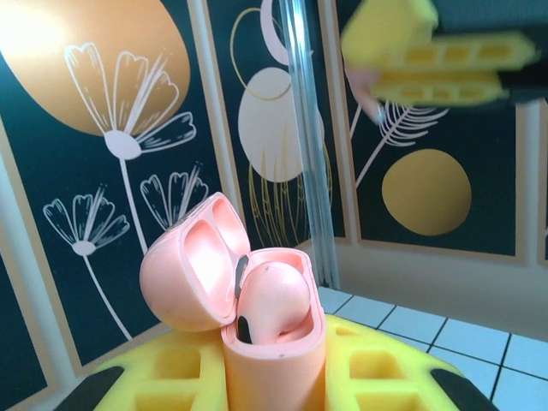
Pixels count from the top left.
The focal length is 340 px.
Input: What's the depth of the seated coral-pink earbud at <276, 300> in this frame? No need to be exact.
Output: Roughly 66 mm from the viewpoint.
Input: Does the coral-pink charging case at <274, 351> fall at a range of less than 100 mm from the camera?
Output: yes
Input: How far away does the spot at pixel <159, 157> sit from the point where this was shot? No need to be exact.
Output: The depth is 556 mm.
